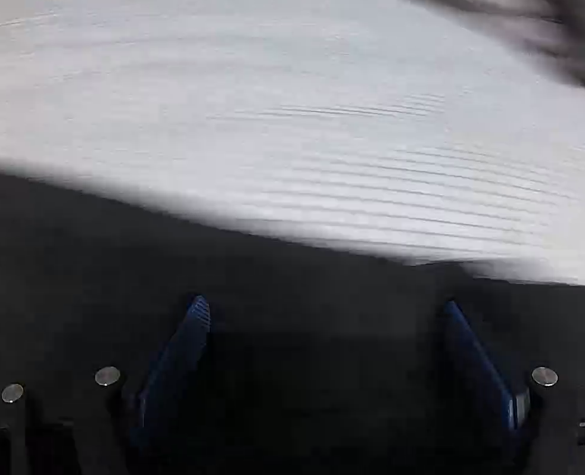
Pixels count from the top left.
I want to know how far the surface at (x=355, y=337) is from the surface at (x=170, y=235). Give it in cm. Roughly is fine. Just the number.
8

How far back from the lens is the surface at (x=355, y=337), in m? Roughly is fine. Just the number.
0.13

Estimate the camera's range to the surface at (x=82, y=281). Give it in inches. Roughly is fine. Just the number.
5

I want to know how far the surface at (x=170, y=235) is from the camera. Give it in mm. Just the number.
136

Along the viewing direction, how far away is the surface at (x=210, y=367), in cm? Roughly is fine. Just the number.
11

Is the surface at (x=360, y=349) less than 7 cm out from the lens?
No.

